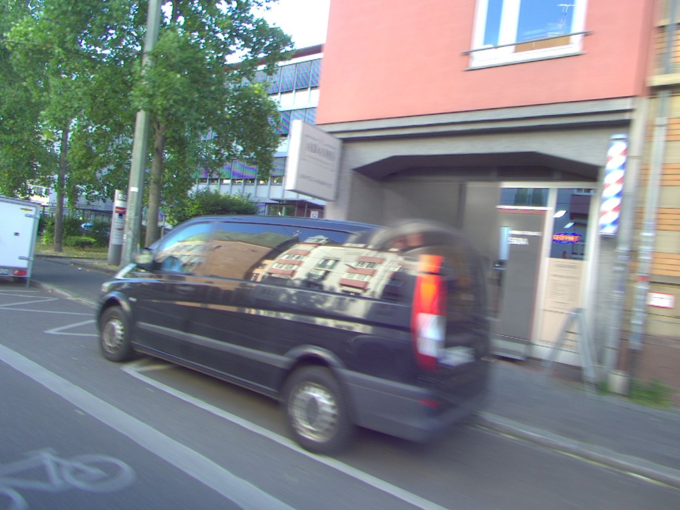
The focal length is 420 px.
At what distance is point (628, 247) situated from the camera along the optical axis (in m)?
5.98

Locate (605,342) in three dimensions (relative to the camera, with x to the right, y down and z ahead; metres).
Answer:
(4.04, 1.27, 6.13)

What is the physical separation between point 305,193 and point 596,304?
528 cm

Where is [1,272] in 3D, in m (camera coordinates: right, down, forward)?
(-8.02, 0.40, 10.38)

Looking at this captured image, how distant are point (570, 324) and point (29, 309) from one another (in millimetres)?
9477

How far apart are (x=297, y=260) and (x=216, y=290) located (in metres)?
0.99

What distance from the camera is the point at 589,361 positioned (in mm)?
5947

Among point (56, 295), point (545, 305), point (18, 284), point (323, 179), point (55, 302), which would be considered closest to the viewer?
point (545, 305)

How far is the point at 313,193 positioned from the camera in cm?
832

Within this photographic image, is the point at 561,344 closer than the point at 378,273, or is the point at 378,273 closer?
the point at 378,273

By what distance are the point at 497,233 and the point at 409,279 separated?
18.3 feet

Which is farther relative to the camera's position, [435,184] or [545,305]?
[435,184]

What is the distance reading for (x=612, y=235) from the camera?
5804mm

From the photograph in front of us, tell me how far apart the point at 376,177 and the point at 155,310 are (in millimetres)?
5880

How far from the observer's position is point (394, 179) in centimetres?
1047

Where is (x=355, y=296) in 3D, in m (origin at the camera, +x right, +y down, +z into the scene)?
(0.12, 0.30, 3.19)

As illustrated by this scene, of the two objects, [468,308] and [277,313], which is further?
[277,313]

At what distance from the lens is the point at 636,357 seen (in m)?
5.54

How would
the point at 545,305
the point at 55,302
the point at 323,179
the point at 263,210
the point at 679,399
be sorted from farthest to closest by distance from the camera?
the point at 263,210
the point at 55,302
the point at 323,179
the point at 545,305
the point at 679,399

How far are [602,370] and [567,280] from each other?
1.69 metres

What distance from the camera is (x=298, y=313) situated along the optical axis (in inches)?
136

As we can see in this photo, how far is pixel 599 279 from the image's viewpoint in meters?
6.17

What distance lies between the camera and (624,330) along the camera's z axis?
19.2 ft
